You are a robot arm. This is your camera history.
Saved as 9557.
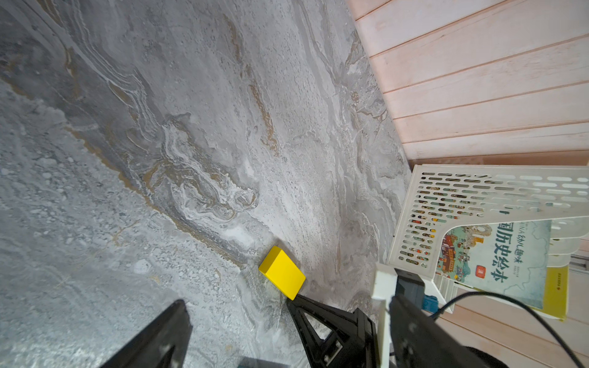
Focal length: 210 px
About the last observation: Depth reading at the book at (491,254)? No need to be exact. approximately 400 mm
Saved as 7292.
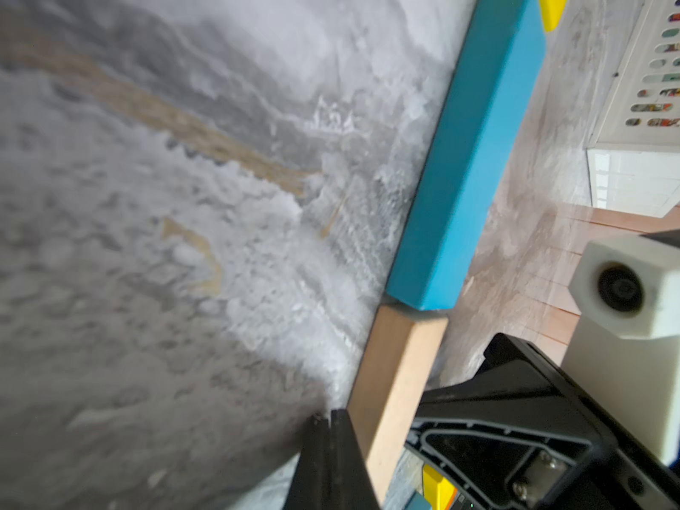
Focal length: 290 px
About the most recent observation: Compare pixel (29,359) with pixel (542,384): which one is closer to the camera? pixel (29,359)
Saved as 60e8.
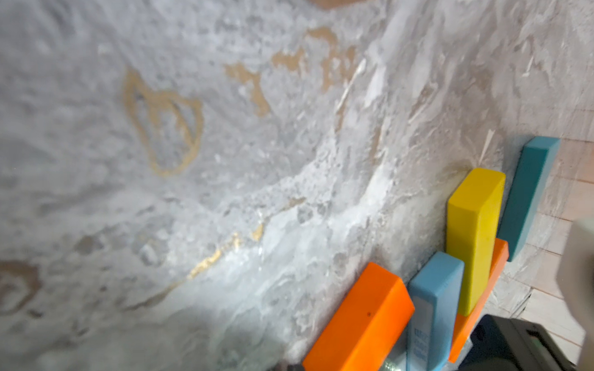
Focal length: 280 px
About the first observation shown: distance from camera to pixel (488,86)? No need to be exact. approximately 325 mm
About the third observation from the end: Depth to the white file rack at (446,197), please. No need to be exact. approximately 442 mm
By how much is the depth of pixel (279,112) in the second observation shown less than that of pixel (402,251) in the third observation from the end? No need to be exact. 385 mm
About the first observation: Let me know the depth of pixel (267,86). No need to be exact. approximately 213 mm
